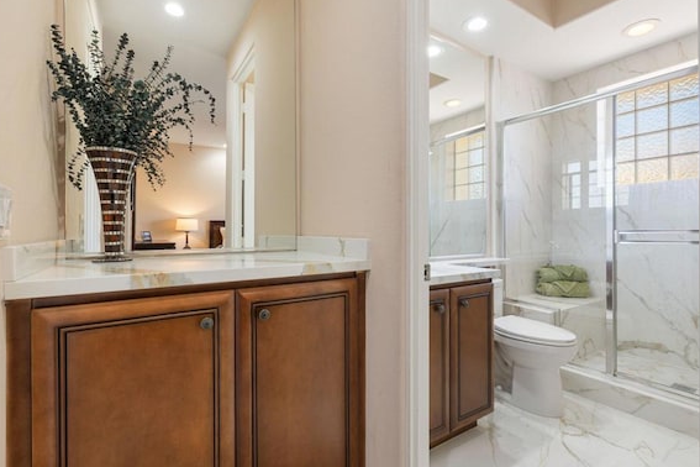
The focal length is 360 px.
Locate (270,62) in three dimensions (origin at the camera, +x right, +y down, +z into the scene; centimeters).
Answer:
(-39, -86, 181)

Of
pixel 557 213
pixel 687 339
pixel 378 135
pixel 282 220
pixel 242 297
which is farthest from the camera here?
pixel 557 213

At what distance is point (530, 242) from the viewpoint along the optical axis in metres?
3.03

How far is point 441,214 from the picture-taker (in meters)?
2.90

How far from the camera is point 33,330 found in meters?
0.83

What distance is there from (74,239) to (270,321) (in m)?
0.86

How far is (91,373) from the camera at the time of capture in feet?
2.95

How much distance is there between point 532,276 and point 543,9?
6.59ft

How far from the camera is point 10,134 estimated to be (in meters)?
0.80

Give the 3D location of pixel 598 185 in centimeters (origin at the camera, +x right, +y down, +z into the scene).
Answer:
(206, -39, 289)

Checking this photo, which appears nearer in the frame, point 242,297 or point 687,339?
point 242,297

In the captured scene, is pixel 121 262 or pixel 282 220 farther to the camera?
pixel 282 220

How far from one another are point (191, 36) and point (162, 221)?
0.84 metres

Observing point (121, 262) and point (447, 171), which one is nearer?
point (121, 262)

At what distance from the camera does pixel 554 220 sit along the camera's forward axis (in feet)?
10.3

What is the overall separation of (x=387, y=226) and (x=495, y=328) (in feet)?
4.49

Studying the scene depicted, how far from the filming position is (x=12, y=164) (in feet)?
2.67

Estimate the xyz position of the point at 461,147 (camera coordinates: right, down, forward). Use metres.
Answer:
(0.93, -0.72, 2.96)

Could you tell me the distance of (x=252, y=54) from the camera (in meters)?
1.78

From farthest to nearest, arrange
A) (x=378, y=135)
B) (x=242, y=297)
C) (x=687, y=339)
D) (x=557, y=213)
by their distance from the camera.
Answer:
(x=557, y=213), (x=687, y=339), (x=378, y=135), (x=242, y=297)

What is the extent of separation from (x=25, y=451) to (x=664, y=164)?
3776mm

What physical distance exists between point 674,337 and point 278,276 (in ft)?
9.55

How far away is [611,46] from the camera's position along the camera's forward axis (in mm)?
2659
